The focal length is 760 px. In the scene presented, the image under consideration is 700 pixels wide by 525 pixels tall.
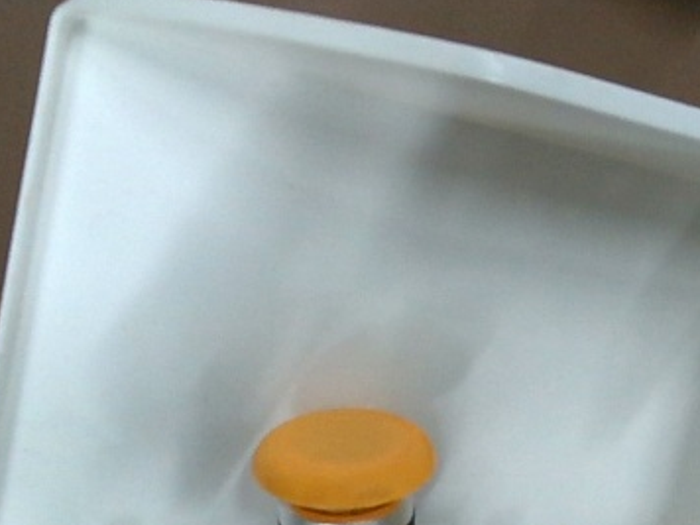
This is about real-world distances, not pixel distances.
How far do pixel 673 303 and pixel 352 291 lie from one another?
0.08m

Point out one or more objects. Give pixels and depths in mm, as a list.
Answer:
- pulled-out white plastic drawer [32, 390]: 166 mm

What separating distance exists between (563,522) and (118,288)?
0.402 feet

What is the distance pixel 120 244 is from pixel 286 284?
0.04 meters

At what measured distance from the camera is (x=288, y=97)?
16.0 centimetres

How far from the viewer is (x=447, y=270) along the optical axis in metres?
0.17

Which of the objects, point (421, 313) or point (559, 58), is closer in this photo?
point (421, 313)

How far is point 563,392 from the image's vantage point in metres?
0.18

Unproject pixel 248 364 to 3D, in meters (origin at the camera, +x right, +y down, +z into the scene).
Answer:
(-0.022, 0.023, 0.170)

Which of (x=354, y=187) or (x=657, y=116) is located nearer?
(x=657, y=116)

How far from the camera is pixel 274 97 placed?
0.16 metres

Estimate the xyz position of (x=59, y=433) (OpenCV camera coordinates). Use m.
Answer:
(-0.063, 0.037, 0.168)

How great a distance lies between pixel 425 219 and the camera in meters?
0.17

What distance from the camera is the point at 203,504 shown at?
0.17 m

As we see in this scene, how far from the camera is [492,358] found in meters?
0.18

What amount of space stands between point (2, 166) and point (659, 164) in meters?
0.31

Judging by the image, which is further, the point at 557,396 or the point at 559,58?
the point at 559,58

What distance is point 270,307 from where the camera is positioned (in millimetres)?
168
